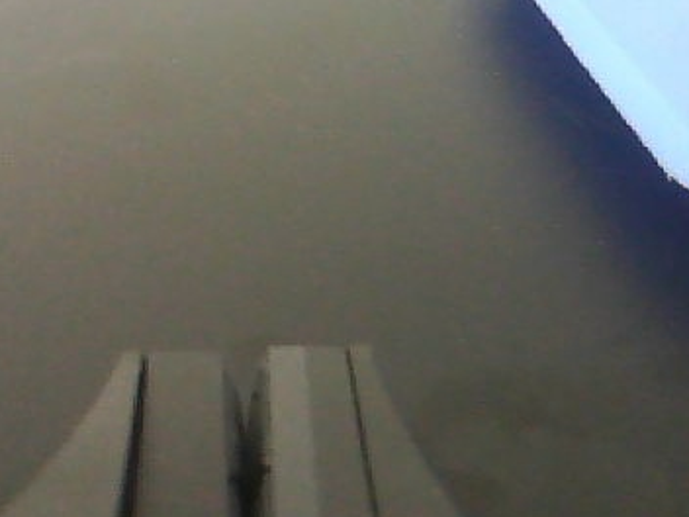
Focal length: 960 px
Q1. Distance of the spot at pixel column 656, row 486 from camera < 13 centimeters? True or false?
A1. false

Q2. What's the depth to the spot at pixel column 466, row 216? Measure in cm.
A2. Its depth is about 31.5 centimeters.

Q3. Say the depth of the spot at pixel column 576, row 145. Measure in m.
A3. Somewhere near 0.334 meters.

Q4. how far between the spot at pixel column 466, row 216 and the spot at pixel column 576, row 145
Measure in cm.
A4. About 5.0 centimeters, straight-line.

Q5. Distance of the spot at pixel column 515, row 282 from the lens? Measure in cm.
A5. Looks like 29.2 centimeters.

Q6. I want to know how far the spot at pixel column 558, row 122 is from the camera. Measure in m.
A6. 0.345 meters or so.

